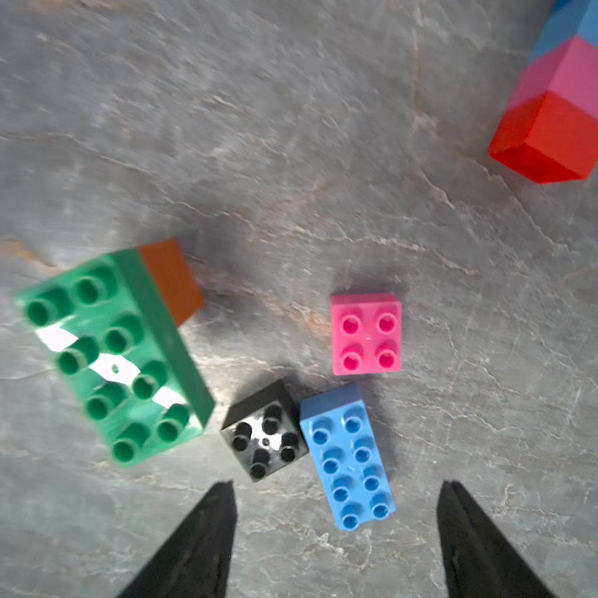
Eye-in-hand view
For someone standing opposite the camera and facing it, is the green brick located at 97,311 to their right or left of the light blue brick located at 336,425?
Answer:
right
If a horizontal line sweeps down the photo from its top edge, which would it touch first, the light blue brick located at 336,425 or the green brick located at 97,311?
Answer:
the green brick
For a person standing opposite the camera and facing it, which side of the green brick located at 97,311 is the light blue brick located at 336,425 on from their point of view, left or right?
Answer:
left
